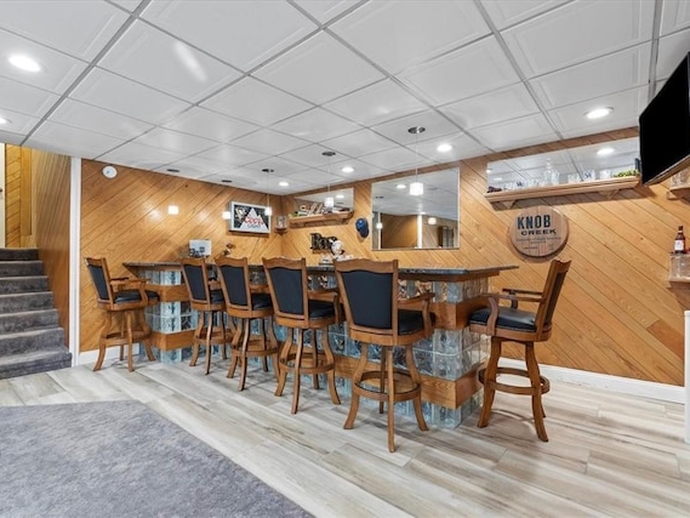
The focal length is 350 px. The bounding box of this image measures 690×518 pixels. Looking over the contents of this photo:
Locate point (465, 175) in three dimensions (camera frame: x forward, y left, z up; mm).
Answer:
(4285, -1435, 1004)

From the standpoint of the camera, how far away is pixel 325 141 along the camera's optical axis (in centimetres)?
359

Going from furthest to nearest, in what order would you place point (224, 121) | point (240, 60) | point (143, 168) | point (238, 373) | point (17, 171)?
point (17, 171) > point (143, 168) > point (238, 373) > point (224, 121) > point (240, 60)

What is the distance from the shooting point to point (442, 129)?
329cm

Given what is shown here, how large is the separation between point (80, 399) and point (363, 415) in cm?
241

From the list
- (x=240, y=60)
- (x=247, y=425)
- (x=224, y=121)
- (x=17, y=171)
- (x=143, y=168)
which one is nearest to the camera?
(x=240, y=60)

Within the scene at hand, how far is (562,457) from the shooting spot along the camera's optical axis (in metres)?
2.16

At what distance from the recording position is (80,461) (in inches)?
79.9

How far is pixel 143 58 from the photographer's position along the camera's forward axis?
208 cm

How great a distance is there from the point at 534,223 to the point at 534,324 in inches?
74.1

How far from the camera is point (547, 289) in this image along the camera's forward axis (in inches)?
88.1

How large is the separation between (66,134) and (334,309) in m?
3.06

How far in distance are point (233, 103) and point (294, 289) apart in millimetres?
1512

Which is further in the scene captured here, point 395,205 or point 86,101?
point 395,205

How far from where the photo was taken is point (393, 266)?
6.68 ft

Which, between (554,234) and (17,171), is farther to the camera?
(17,171)

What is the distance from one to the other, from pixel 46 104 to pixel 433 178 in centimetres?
395

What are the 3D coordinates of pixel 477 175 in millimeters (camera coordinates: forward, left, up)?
(4194, -1546, 982)

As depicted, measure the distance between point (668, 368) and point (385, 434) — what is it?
2.66m

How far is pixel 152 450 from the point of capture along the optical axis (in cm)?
215

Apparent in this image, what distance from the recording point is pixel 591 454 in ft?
7.23

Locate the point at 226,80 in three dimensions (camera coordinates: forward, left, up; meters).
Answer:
(2.37, 0.81, 1.21)

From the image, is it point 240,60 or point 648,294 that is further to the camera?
point 648,294
